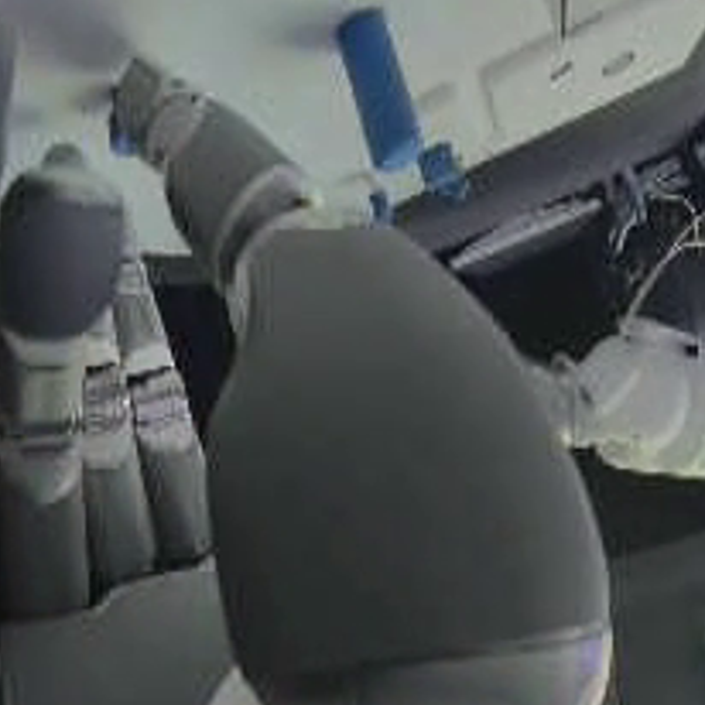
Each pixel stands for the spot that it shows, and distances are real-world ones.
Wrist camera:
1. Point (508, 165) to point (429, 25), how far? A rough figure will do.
11 inches.
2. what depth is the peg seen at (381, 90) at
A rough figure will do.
5 inches.
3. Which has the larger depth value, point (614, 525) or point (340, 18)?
Point (614, 525).
